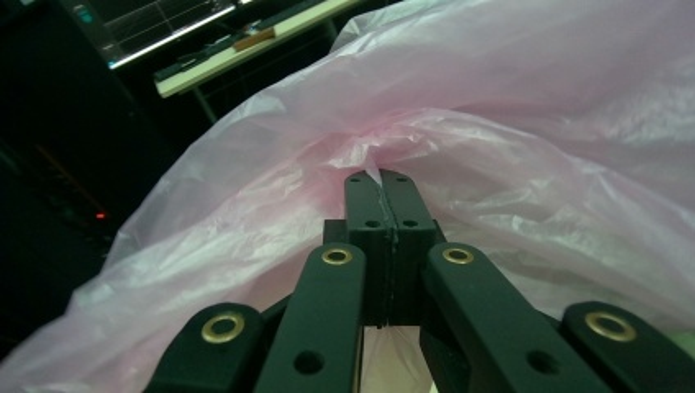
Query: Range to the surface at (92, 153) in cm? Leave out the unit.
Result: 145.3
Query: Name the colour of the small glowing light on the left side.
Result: The small glowing light is red.
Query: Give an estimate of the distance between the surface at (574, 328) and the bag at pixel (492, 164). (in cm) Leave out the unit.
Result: 7.9
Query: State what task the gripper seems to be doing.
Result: It seems to be gripping and handling a thin sheet of plastic.
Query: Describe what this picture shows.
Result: A black robotic gripper with closed jaws pinches a sheer, pale pink plastic bag or sheet, with a dark room and a light-coloured table in the background.
